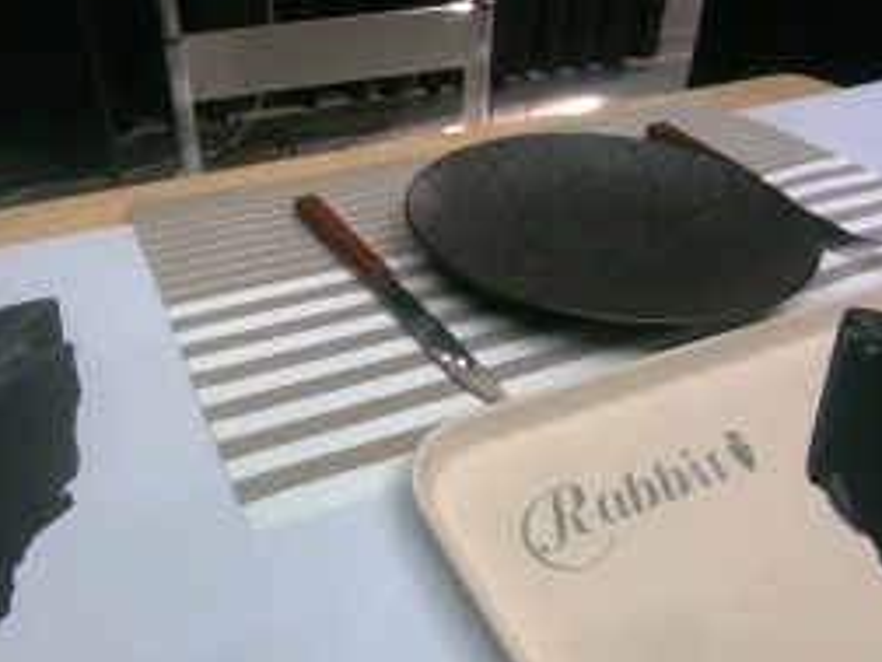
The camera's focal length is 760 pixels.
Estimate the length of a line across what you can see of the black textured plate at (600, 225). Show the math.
Real span: about 20.3 cm
Edge pixels: (406, 203), (819, 254)
Span in pixels = sqrt((819 - 406)^2 + (254 - 203)^2) = 416 px
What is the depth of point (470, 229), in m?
0.403
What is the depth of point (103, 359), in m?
0.337
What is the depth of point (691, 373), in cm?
31.4
